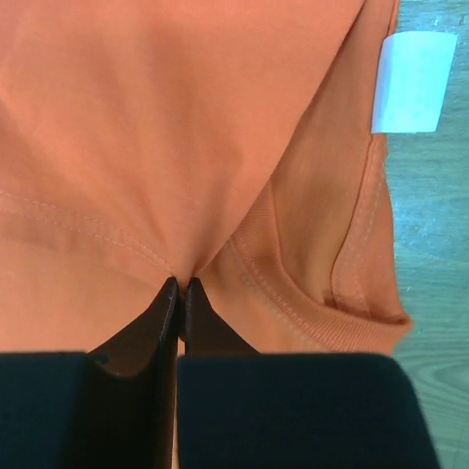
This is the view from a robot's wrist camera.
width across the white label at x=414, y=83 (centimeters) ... 2.0
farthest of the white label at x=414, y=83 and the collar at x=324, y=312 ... collar
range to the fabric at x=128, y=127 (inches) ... 5.8
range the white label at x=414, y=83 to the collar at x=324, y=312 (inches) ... 3.5
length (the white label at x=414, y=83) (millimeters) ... 30
